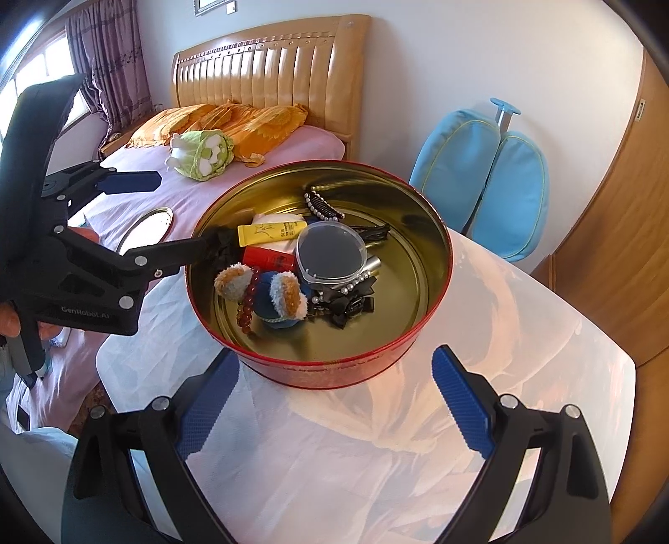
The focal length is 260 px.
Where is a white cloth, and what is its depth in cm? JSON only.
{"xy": [372, 461], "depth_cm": 18.9}
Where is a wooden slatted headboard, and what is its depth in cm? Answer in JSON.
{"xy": [303, 61], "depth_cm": 83.2}
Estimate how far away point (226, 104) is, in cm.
110.4
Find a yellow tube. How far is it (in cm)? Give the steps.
Location: (261, 233)
Edge pixels: (238, 236), (302, 230)
Size in the image = √((302 − 238)² + (236 − 230)²) = 64 px
True size ≈ 7.1 cm
Depth = focal length × true size / size in the image = 260 × 7.1 / 64 = 28.8 cm
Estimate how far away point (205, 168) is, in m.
0.79
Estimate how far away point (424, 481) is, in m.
0.17
